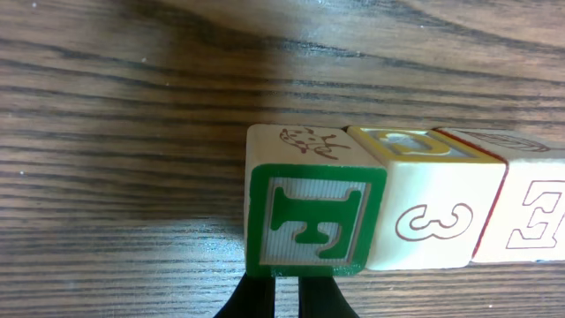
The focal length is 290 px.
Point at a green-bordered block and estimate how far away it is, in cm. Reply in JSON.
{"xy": [316, 179], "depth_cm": 6.0}
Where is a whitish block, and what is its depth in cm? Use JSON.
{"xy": [444, 177], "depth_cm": 6.4}
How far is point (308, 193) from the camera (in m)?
0.061
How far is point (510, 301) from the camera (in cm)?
13.1
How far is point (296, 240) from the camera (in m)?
0.065
